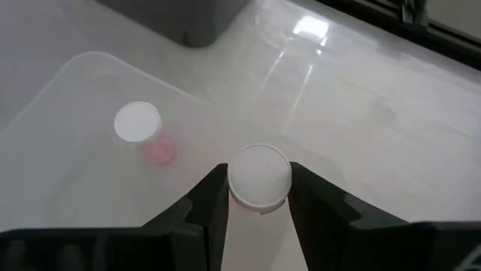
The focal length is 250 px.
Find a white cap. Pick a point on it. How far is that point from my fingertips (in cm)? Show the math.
Where the fingertips would meet: pixel (262, 176), depth ≈ 10.9 cm
White cap: pixel (258, 177), depth ≈ 9.7 cm
Forward = object depth − fingertip depth = 9.7 − 10.9 = -1.2 cm
Right of the fingertips ≈ -0.3 cm
Down from the fingertips ≈ -0.2 cm
Straight-line distance = √(forward² + right² + down²) = √((-1.2)² + (-0.3)² + (-0.2)²) = 1.3 cm
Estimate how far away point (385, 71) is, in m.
0.242
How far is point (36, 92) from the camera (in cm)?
22.1
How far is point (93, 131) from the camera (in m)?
0.209
